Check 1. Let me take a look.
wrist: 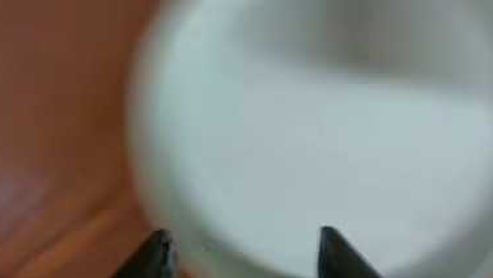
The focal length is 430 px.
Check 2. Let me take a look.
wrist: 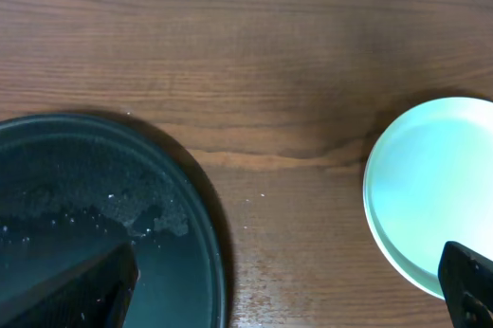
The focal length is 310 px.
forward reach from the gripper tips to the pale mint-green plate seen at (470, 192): 18.8 cm
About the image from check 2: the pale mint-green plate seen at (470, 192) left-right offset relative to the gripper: Right 18.4 cm
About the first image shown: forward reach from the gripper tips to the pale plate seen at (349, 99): 12.5 cm
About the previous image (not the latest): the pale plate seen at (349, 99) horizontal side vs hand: Right
